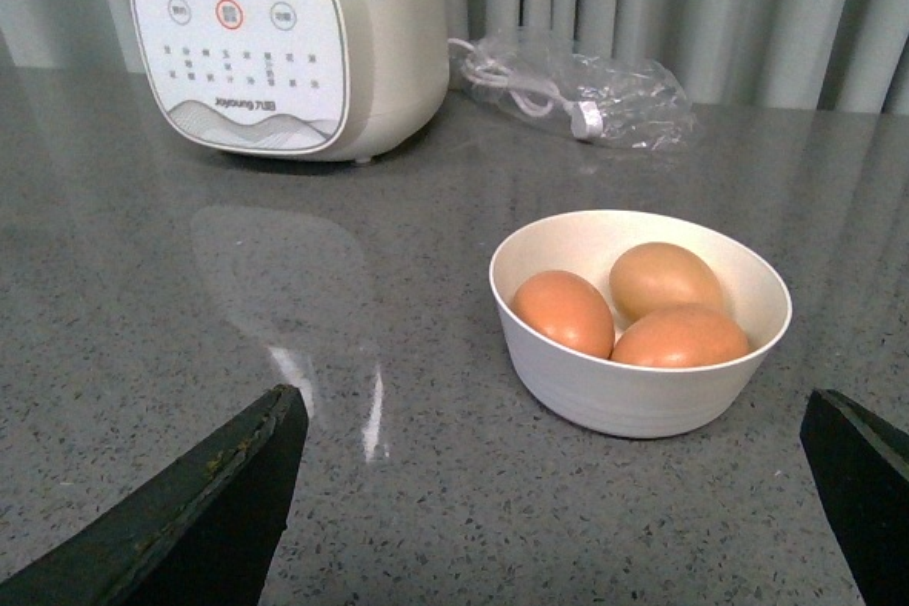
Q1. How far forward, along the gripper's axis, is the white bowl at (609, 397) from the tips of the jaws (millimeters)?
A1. around 87 mm

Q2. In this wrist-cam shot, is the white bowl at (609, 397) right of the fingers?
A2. yes

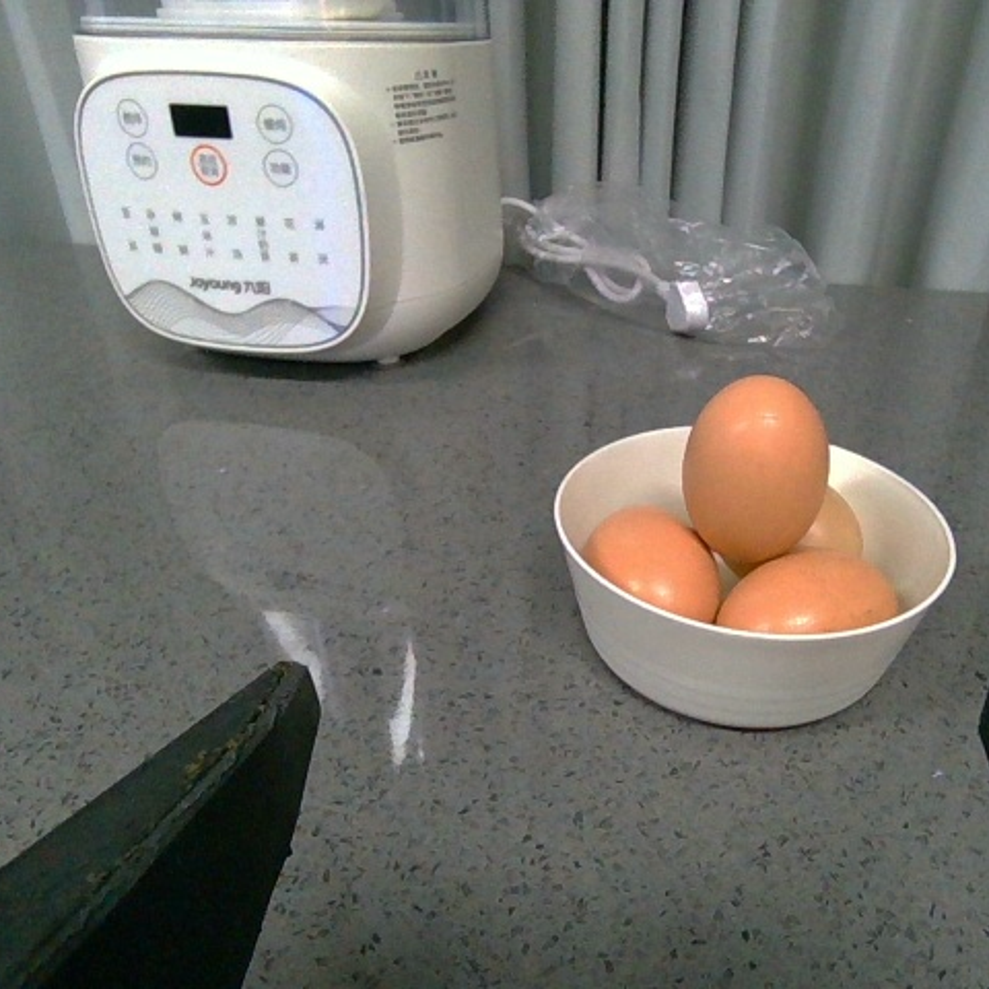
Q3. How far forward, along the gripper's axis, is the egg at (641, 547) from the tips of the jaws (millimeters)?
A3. around 131 mm

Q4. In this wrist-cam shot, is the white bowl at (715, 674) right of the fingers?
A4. yes

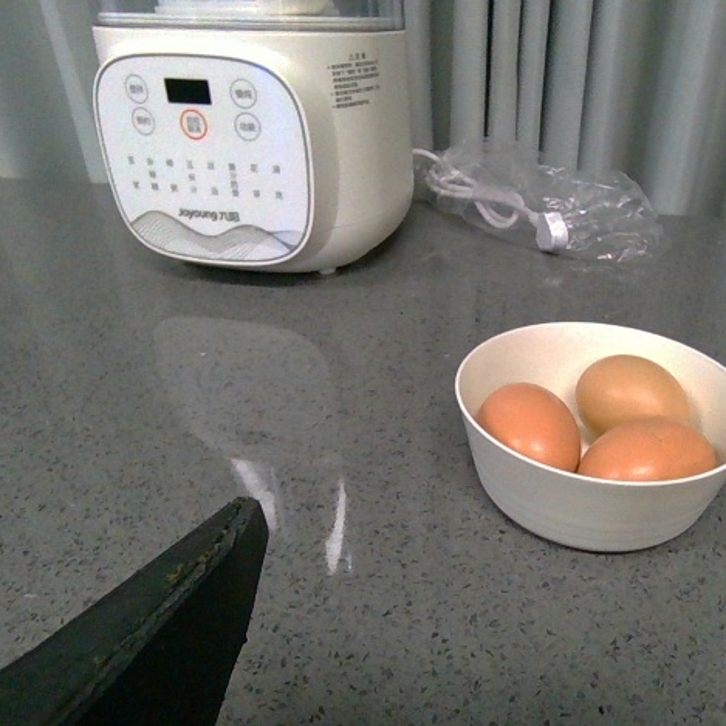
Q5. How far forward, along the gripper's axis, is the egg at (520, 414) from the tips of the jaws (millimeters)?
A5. around 128 mm

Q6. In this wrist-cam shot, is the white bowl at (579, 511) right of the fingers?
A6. yes

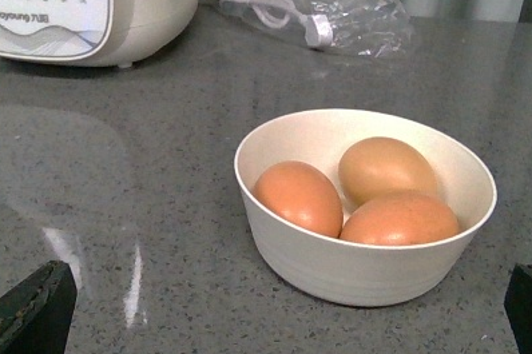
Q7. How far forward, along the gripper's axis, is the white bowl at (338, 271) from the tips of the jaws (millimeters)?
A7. around 88 mm

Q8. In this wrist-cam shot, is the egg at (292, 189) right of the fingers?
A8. yes

